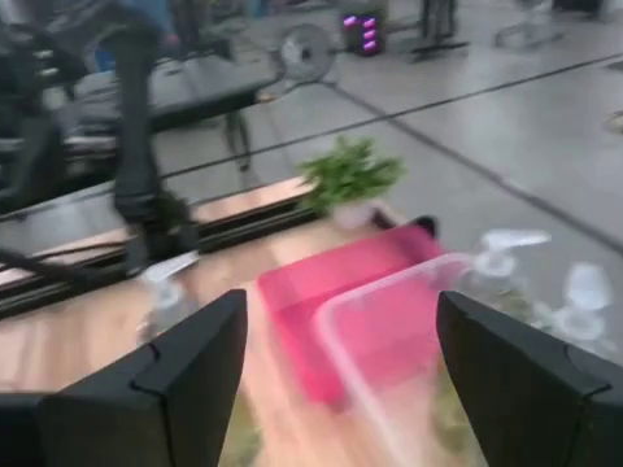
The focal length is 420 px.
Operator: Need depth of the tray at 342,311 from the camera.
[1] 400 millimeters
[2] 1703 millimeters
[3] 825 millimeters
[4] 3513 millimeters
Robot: 1
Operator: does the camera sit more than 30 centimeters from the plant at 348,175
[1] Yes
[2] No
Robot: 1
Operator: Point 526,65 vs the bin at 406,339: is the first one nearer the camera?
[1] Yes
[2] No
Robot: 2
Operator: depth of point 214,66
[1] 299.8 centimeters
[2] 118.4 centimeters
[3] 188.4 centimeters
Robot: 2
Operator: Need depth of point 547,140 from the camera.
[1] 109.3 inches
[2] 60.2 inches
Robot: 1
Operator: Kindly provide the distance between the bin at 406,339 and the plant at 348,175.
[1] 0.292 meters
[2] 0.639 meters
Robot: 1
